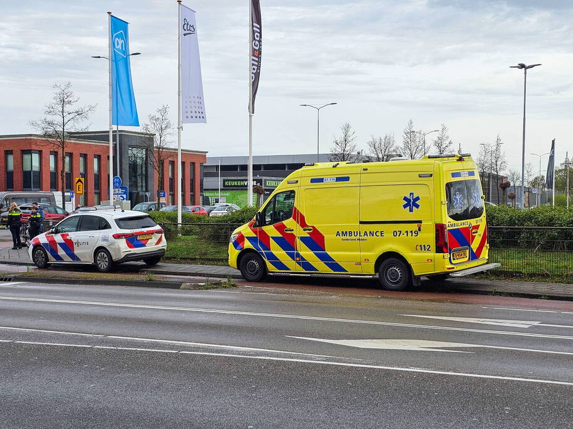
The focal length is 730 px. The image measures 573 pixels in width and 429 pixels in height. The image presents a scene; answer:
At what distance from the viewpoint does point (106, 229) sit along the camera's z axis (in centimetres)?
1888

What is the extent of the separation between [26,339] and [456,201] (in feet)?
27.3

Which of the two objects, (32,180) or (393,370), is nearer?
(393,370)

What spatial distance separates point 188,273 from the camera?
710 inches

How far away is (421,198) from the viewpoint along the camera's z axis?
1383cm

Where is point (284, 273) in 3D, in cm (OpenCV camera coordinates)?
(-4, 129, 1593)

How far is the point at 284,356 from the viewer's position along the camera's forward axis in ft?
25.7

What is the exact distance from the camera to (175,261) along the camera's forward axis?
20750 mm

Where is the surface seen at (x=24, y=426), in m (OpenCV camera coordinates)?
(-1.96, 1.59, 5.43)

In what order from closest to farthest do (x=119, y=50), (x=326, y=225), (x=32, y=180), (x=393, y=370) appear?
(x=393, y=370), (x=326, y=225), (x=119, y=50), (x=32, y=180)

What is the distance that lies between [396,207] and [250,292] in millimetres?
3320

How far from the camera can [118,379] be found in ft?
22.6

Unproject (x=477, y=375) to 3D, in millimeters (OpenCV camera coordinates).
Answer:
(1814, 1527, 6951)

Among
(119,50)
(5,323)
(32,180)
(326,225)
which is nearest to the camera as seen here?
(5,323)

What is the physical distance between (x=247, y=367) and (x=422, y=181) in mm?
7442

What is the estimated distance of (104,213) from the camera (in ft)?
62.9

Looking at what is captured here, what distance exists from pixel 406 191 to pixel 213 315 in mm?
4948

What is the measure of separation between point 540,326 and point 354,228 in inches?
206

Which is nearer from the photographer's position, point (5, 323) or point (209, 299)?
point (5, 323)

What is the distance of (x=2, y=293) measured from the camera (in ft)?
47.7

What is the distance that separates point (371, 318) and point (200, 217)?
13515 mm

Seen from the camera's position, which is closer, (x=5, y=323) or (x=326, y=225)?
(x=5, y=323)

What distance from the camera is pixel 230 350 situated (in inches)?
324
